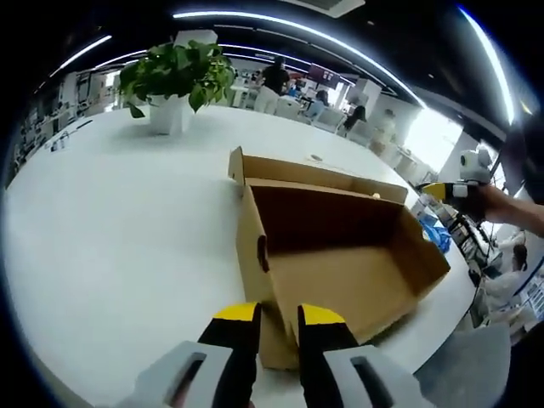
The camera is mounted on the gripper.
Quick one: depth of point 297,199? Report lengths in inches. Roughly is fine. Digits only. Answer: 7
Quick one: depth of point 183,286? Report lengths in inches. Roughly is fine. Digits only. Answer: 6
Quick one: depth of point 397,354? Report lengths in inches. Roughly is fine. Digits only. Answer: 6
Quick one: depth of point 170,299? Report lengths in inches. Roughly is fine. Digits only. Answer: 6
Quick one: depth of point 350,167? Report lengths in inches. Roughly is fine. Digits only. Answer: 24
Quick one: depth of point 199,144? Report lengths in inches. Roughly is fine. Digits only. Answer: 16
